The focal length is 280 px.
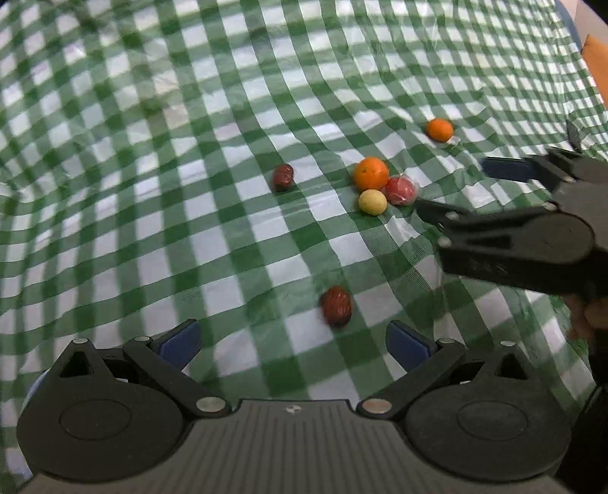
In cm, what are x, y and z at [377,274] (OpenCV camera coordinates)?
(7.1, 1.9, 23.7)

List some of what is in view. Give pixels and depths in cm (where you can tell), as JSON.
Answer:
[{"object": "red wrapped fruit", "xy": [401, 189], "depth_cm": 26.8}, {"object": "green checked cloth", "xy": [228, 235], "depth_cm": 27.0}, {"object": "plate", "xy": [36, 383]}, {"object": "yellow fruit", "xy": [372, 202], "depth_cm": 26.6}, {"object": "dark red date", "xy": [336, 306], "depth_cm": 21.1}]

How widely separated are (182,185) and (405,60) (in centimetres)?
41.4

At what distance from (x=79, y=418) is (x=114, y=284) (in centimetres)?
24.6

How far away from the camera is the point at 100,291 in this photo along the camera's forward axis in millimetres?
241

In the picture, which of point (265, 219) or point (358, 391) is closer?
point (358, 391)

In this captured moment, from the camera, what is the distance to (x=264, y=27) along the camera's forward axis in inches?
12.81

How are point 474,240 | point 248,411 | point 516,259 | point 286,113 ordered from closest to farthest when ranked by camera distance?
point 248,411, point 516,259, point 474,240, point 286,113

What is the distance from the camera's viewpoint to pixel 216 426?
0.051 m

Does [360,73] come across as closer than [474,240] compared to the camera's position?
No

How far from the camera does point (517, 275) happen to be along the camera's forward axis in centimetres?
9.8

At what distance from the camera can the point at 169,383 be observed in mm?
66

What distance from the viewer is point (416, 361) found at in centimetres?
10.1

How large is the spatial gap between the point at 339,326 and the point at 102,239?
27.6 centimetres

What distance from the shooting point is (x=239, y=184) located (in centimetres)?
30.4

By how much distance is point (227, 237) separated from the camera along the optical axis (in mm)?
269

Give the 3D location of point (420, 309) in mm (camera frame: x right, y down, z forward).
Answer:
(99, 44, 203)

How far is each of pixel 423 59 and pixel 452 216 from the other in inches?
16.20
